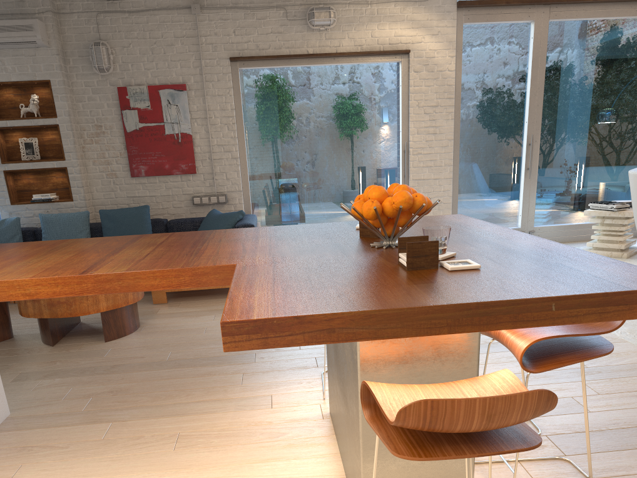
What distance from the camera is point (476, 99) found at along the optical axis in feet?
22.6

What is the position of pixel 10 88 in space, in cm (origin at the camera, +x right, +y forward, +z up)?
(-334, 631, 160)

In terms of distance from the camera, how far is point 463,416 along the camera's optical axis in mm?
1081

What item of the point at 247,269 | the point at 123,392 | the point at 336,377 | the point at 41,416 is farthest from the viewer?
the point at 123,392

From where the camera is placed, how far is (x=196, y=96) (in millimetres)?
6507

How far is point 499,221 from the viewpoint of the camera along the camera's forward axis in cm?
714

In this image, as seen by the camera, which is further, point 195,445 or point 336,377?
point 195,445

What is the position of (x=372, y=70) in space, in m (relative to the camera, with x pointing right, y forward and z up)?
(0.62, 6.74, 1.90)

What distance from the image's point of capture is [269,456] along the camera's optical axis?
2.28m

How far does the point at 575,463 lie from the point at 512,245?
98cm

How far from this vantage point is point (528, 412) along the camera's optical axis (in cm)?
111

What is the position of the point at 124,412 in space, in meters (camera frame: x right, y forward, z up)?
(-1.04, 2.80, -0.92)

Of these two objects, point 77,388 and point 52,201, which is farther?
point 52,201

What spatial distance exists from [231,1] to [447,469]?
5.91m

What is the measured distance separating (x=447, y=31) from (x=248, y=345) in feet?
20.4

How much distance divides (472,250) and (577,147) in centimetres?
599

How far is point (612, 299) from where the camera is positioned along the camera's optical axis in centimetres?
126

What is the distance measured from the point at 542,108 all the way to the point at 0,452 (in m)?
6.63

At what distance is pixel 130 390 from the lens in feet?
10.1

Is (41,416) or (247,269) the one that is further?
(41,416)

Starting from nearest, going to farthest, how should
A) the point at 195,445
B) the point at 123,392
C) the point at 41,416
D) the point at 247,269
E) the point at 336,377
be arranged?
1. the point at 247,269
2. the point at 336,377
3. the point at 195,445
4. the point at 41,416
5. the point at 123,392

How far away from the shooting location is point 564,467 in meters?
2.08

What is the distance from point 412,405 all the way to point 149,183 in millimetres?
5983
